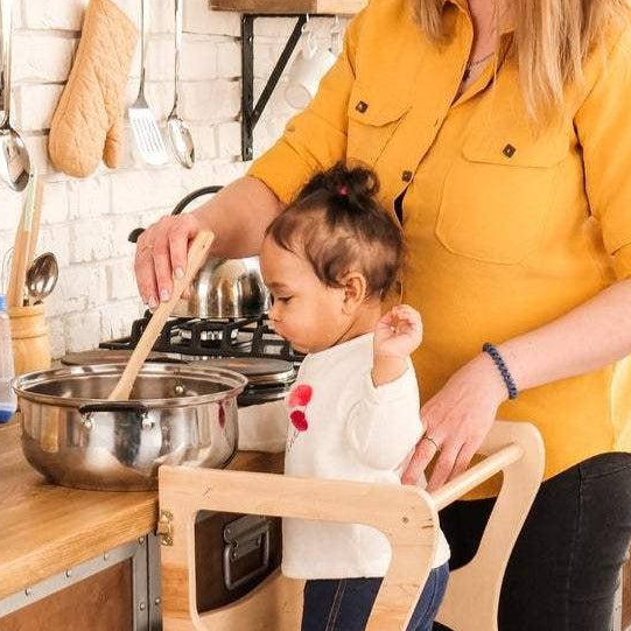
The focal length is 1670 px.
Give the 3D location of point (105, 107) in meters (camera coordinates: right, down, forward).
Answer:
(-0.34, -0.34, 2.72)

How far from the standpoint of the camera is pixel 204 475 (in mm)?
1723

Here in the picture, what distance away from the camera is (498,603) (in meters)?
2.06

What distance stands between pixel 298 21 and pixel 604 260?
56.9 inches

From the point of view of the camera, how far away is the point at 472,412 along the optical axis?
6.12 feet

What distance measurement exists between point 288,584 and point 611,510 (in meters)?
0.41

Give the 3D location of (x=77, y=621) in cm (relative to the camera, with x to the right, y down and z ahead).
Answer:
(-25, 32, 172)

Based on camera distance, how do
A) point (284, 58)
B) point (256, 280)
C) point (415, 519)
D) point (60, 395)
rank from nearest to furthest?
point (415, 519), point (60, 395), point (256, 280), point (284, 58)

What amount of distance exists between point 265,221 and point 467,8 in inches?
15.0

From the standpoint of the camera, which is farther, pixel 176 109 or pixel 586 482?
pixel 176 109

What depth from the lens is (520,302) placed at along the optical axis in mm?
2017

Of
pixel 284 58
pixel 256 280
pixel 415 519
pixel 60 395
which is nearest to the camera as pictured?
pixel 415 519

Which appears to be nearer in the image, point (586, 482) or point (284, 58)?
point (586, 482)

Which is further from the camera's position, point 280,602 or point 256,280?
point 256,280

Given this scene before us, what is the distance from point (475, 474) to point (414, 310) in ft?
0.62

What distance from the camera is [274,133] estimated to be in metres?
3.33

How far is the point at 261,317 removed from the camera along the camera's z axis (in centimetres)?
258

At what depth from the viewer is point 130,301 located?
2.88 m

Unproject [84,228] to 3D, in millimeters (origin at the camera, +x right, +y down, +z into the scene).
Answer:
(-379, -143, 2747)

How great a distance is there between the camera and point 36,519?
1711 mm

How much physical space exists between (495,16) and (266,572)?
75 cm

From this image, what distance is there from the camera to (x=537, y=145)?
1.99 m

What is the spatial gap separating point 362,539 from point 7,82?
3.37 ft
